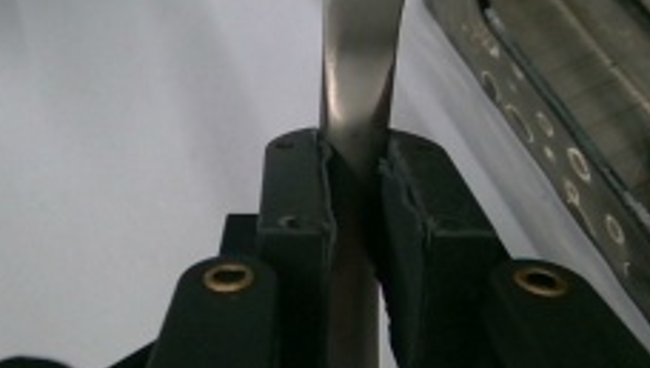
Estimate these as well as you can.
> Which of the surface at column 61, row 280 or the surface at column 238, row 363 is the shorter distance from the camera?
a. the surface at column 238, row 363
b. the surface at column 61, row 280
a. the surface at column 238, row 363
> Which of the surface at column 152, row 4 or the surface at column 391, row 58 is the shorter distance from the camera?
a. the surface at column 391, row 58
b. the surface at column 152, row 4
a. the surface at column 391, row 58
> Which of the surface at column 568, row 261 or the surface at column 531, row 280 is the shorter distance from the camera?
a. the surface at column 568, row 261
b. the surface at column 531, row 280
b. the surface at column 531, row 280
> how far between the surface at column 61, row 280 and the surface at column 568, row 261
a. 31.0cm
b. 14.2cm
b. 14.2cm
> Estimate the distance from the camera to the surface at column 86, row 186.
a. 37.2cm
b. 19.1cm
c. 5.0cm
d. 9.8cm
b. 19.1cm
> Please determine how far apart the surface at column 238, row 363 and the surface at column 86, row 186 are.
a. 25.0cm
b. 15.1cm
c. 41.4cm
b. 15.1cm
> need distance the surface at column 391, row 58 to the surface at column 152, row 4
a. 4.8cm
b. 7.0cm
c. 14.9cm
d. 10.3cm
c. 14.9cm
